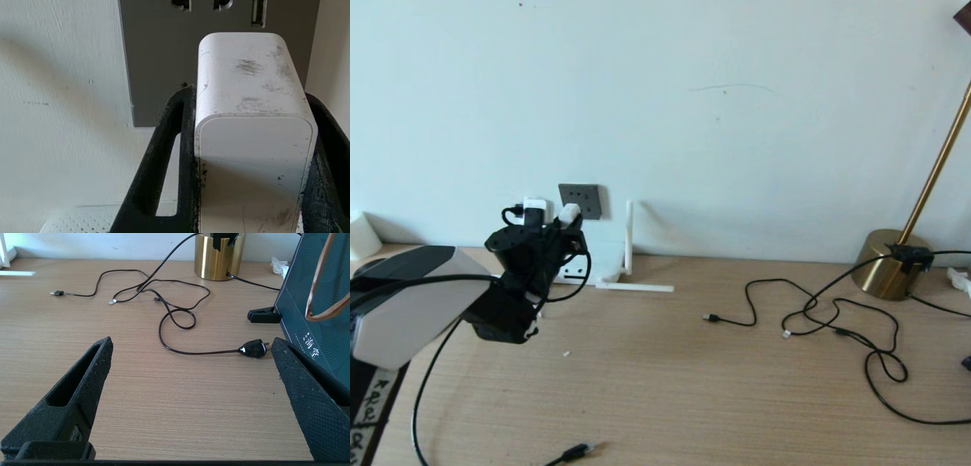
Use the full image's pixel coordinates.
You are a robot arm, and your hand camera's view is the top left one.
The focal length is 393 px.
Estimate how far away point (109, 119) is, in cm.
20.4
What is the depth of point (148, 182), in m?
0.088
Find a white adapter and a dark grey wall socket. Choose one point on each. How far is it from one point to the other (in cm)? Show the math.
White adapter: at (254, 149), depth ~ 9.5 cm
Dark grey wall socket: at (220, 18), depth ~ 17.1 cm
Offset in the image plane ~ 5.1 cm
Depth offset = 17.1 - 9.5 = 7.6 cm
Total distance = sqrt(offset in the image plane**2 + depth offset**2) = sqrt(5.1**2 + 7.6**2) = 9.2 cm
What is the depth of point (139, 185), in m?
0.087
